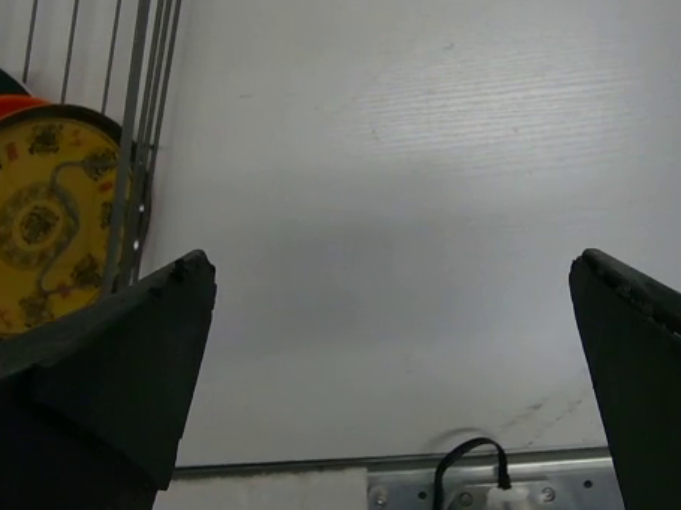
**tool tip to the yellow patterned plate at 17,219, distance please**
about 30.3 cm

